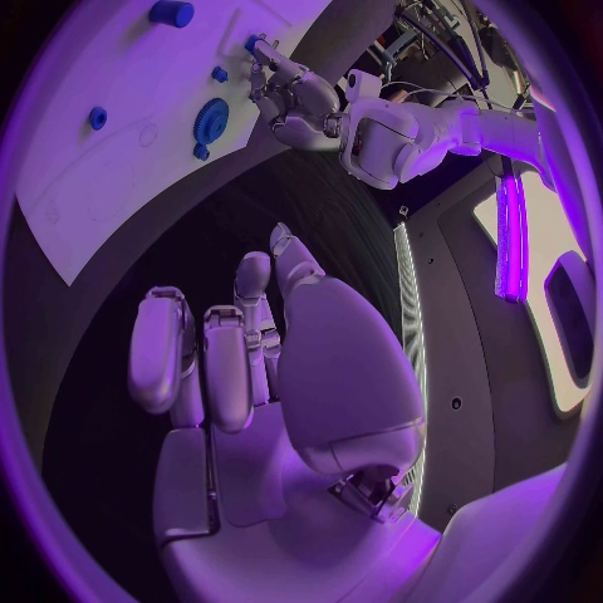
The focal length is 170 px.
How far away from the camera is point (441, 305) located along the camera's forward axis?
51.29 inches

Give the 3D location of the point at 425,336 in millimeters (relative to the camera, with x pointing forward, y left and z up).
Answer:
(1306, -1203, -260)

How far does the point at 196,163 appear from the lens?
21.8 cm

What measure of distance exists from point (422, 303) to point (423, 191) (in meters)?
1.879

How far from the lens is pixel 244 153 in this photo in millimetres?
356

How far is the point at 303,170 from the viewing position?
1247mm

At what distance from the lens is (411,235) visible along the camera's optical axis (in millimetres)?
2232

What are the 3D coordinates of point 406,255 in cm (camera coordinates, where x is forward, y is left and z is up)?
(206.7, -154.9, 51.7)

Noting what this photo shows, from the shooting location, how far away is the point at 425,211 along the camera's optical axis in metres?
2.219

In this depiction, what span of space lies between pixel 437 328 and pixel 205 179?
1808 millimetres

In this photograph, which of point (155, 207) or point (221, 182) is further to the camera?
point (221, 182)

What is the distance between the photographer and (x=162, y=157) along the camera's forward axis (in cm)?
14.4

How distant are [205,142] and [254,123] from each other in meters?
0.153

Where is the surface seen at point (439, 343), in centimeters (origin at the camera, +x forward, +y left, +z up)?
(115.5, -124.5, -29.6)

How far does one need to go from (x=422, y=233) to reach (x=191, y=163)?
2.828 metres

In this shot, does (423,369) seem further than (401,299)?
No

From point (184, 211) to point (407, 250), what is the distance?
2619 millimetres

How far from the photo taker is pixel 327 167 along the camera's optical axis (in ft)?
5.392

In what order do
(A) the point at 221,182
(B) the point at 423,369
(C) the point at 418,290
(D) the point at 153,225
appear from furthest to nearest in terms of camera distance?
1. (C) the point at 418,290
2. (B) the point at 423,369
3. (A) the point at 221,182
4. (D) the point at 153,225

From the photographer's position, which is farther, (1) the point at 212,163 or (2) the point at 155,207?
(1) the point at 212,163

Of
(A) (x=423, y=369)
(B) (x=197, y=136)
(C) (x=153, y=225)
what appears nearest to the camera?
(B) (x=197, y=136)

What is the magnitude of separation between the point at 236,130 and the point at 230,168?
0.121 metres

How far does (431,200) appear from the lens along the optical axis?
221.0cm
